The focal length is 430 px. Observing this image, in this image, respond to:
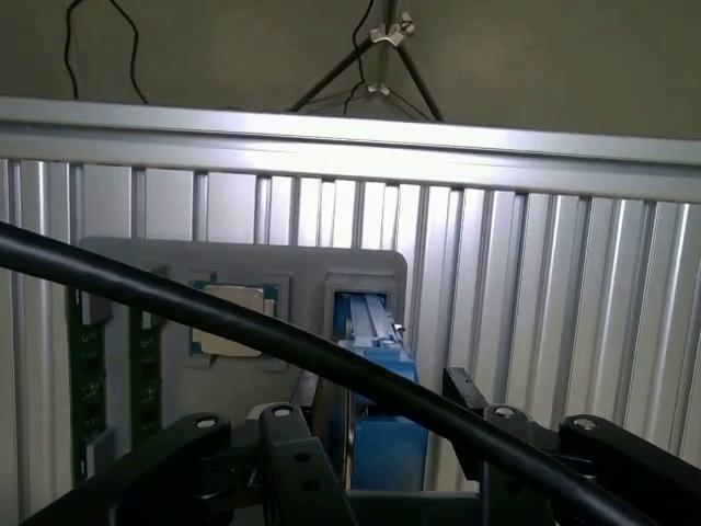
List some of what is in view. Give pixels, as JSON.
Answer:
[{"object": "disk", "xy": [378, 330]}, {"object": "black cable", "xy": [220, 318]}]

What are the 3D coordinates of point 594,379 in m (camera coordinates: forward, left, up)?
(0.279, -0.160, -0.073)

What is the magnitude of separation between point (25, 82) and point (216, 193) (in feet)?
3.91

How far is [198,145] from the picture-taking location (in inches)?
10.52

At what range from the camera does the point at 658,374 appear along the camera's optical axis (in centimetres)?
27.9

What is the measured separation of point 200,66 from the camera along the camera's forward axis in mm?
1092

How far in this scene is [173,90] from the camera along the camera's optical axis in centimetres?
109.5

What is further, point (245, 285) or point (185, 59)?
point (185, 59)

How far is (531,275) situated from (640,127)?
3.650ft

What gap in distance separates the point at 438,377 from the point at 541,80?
1.08 metres

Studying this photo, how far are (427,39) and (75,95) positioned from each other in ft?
3.00

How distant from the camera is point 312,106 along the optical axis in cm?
102.1

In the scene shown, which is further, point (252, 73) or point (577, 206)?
point (252, 73)

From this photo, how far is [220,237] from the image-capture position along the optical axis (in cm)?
27.1

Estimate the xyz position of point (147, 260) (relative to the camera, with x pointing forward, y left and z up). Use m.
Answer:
(0.264, 0.125, 0.005)

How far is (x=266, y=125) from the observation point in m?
0.26

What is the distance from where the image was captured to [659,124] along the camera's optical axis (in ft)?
3.63
